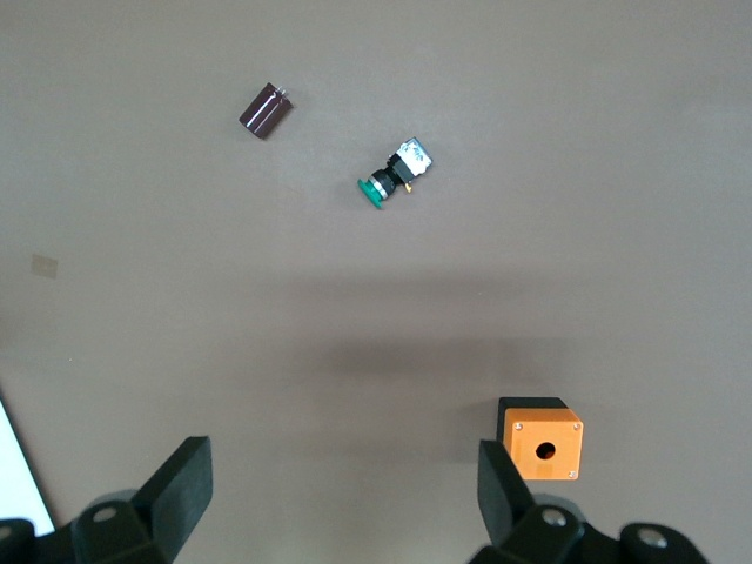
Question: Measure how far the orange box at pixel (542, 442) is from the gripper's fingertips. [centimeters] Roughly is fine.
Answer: 40 cm.

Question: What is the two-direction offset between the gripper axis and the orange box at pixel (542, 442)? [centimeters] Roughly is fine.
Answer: Right by 19 cm; down by 15 cm.

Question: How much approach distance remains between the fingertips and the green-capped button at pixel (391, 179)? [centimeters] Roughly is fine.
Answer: 34 cm.

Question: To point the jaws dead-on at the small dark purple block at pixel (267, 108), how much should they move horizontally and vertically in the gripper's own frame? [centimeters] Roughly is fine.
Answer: Left by 10 cm; up by 20 cm.

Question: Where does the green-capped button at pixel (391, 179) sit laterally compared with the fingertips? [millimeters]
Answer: Right by 28 mm.

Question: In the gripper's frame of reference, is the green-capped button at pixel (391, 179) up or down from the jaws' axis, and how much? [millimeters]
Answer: Up by 133 mm.

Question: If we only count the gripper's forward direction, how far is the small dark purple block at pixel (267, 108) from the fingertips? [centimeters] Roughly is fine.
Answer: 33 cm.

